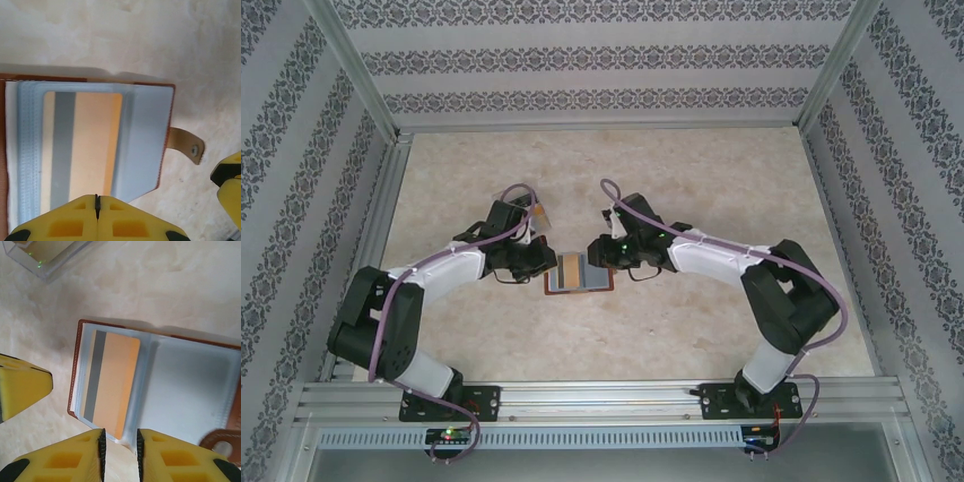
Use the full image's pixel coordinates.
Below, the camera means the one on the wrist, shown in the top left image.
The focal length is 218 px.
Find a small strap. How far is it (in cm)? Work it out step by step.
Pixel: (187, 145)
Opposite edges: (169, 134), (203, 154)
Size in the image = sqrt((203 - 169)**2 + (154 - 134)**2) = 39 px
Real size ~ 3.6 cm
Depth = focal length * real size / size in the image = 218 * 3.6 / 39 = 20.1 cm
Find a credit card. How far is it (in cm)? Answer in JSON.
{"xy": [83, 142], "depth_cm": 13.4}
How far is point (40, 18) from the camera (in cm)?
11.1
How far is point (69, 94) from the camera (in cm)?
11.9
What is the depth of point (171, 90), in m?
0.18
